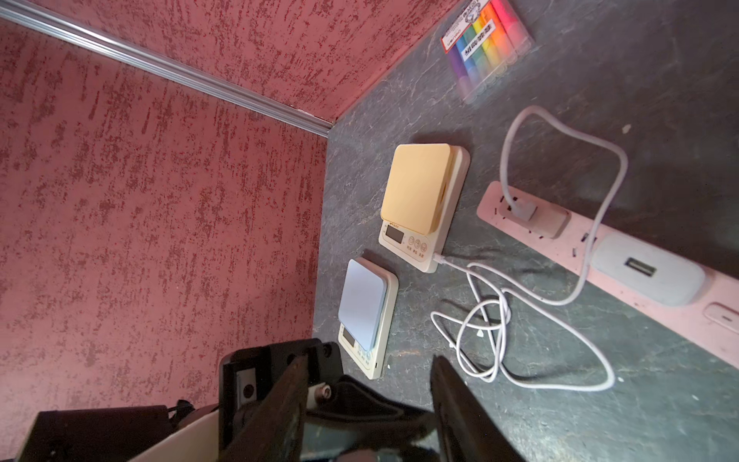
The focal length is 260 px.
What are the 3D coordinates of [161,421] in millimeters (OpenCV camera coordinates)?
(-123, 110, 157)

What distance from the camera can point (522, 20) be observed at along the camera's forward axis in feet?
1.075

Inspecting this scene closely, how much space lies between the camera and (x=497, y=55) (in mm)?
337

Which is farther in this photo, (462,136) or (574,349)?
(462,136)

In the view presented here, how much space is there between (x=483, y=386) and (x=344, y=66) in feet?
2.100

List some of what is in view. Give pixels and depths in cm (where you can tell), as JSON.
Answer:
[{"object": "pink power strip", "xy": [539, 240]}, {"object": "white charger", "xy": [648, 272], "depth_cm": 15.1}, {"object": "blue-grey-topped scale", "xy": [363, 316], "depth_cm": 47.4}, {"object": "tan-topped scale", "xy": [420, 191], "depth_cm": 39.3}, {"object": "white cable", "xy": [500, 328]}]

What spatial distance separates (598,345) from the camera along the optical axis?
229 millimetres

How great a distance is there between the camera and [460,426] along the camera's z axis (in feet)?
0.224

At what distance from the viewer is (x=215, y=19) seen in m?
0.509

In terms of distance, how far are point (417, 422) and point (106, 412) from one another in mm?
173

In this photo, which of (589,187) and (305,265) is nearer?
(589,187)

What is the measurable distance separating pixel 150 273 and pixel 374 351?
524 mm

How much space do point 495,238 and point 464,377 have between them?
170mm

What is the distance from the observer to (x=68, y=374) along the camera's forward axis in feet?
1.630

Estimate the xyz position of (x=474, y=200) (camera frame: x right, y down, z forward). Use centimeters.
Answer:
(14.9, -3.3, 35.3)

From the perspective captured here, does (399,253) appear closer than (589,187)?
No

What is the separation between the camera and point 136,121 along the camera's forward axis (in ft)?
1.942

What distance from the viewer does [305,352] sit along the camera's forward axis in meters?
0.167
